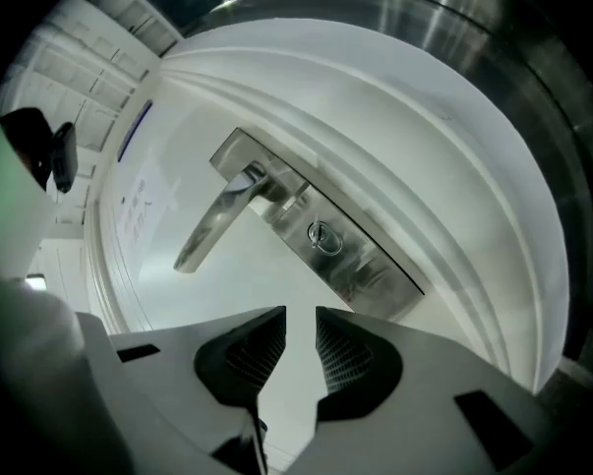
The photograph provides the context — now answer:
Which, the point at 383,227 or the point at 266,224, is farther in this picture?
the point at 266,224

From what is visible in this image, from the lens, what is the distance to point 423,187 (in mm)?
100

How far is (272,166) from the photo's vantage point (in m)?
0.162

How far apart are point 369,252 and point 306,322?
0.360 feet

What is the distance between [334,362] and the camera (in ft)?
0.260

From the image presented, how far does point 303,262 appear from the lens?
0.542ft

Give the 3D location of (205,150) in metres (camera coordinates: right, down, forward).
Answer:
(-0.153, -0.143, 0.203)

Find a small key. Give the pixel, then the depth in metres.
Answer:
[320, 235], 0.149 metres

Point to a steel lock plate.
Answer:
[354,265]

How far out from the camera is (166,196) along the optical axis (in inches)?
9.01

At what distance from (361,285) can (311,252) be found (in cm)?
6.3

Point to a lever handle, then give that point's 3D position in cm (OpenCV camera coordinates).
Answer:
(212, 225), at (-7.1, -1.0, 11.7)

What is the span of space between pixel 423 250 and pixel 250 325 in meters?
0.150

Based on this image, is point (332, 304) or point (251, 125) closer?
point (332, 304)

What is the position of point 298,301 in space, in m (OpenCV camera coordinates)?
(0.002, 0.076, 0.167)

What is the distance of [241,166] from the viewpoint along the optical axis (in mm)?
178

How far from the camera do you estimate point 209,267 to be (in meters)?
0.199

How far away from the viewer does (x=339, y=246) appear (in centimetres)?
14.5

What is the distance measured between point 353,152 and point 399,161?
0.042 meters

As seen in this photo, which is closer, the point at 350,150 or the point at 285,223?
the point at 350,150
